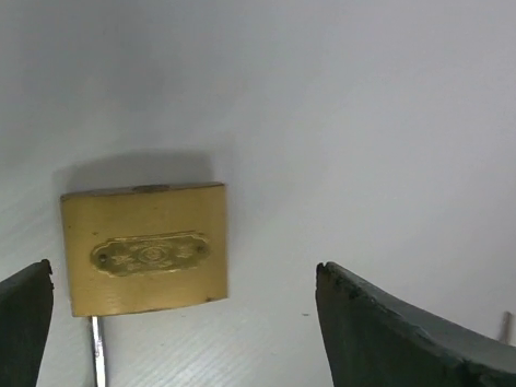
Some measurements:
How far must the end effector move forward until its tips are level with the padlock near column 147, row 257, in m?
Answer:
Around 0.027 m forward.
Tell me the sideways offset of the padlock near column 147, row 257 relative to the end effector. [m]
Answer:
0.015 m left.
